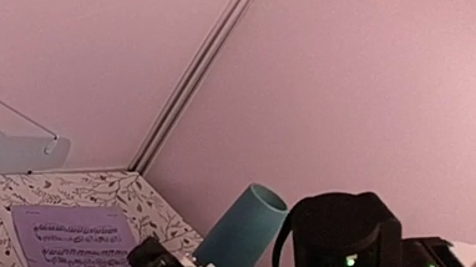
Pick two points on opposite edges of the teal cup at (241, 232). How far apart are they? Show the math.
Physical size ≈ 8.3 cm
Opposite edges: (222, 216), (264, 251)
Size in the image = √((264 − 222)² + (251 − 216)²) = 55 px
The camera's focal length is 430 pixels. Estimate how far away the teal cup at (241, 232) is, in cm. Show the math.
Depth = focal length × physical size ÷ size in the image = 430 × 8.3 ÷ 55 = 64.9 cm
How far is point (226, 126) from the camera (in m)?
0.90
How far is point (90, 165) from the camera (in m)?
0.88
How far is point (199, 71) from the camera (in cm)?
90.4
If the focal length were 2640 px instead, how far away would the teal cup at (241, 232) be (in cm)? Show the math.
Depth = focal length × physical size ÷ size in the image = 2640 × 8.3 ÷ 55 = 398.4 cm
